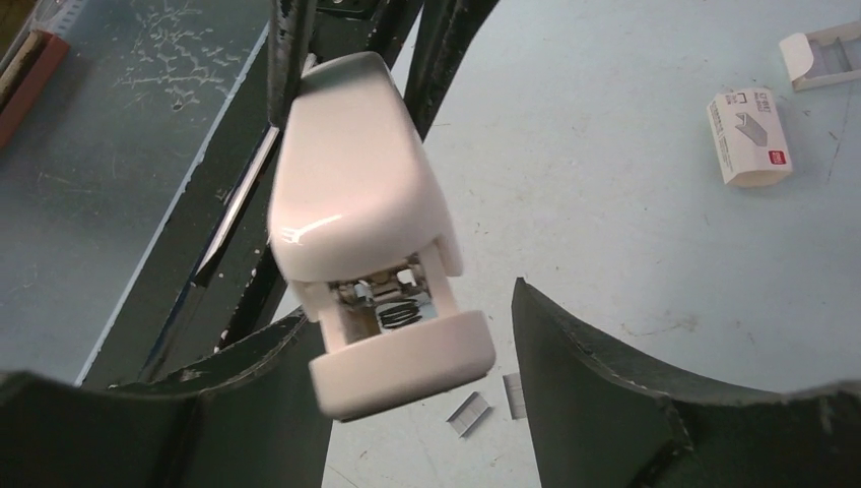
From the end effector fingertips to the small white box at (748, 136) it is 21.6cm.
